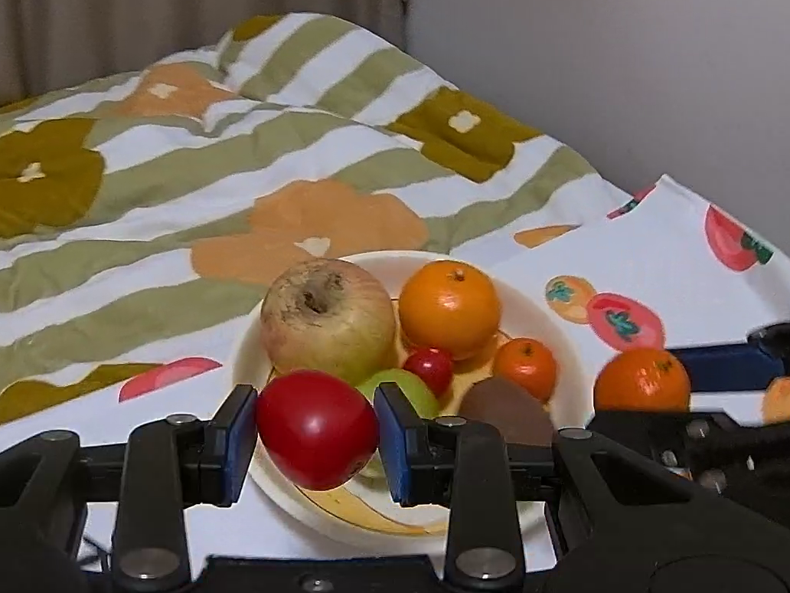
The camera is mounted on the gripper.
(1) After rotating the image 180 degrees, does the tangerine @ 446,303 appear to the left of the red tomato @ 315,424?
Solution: yes
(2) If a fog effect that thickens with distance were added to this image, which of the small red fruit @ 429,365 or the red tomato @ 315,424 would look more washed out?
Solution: the small red fruit
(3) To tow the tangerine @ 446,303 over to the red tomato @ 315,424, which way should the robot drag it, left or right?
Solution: left
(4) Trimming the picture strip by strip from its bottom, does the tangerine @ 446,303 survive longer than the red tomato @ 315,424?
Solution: yes
